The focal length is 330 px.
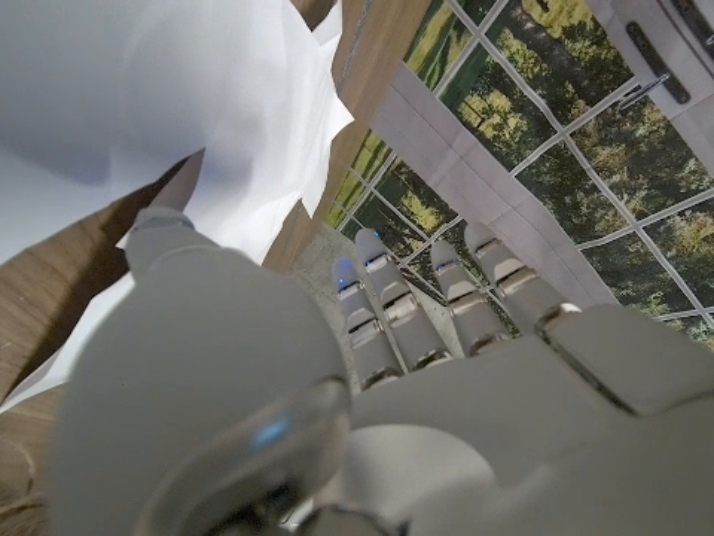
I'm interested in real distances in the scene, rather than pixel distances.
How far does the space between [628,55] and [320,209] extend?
60.3cm

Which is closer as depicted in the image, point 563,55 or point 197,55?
point 197,55

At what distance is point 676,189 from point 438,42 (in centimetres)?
43.2

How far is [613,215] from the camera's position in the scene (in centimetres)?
53.7

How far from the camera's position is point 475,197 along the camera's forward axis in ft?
2.270

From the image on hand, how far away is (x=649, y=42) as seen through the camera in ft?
1.256

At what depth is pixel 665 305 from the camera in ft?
1.870

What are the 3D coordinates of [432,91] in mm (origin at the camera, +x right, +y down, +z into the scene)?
(140, -295, 597)

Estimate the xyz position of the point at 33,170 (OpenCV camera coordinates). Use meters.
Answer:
(-0.109, -0.030, 0.127)

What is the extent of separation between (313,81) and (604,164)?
0.502 metres

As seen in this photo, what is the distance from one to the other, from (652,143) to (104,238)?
639mm

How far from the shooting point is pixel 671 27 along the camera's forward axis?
14.26 inches

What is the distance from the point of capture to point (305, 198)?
435mm

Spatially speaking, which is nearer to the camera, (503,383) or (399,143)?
(503,383)

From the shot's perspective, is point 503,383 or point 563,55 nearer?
point 503,383

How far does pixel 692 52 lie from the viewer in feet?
1.196

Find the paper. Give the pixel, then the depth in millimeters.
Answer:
(103, 121), 133 millimeters

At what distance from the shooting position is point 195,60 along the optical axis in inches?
5.88
